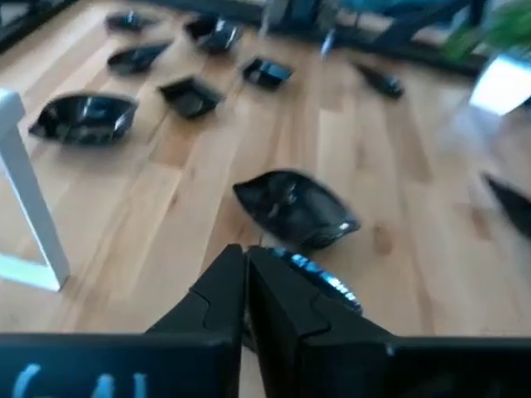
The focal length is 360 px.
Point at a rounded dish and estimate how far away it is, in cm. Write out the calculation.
Location: (294, 210)
Opposite edges: (262, 175), (331, 244)
Span in the image = √((331 - 262)² + (244 - 175)²) = 98 px
Real span ≈ 8.7 cm
Depth = focal length × real span / span in the image = 360 × 8.7 / 98 = 32.0 cm
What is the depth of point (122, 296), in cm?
25.9
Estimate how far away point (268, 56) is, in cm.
54.6
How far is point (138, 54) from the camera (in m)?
0.471
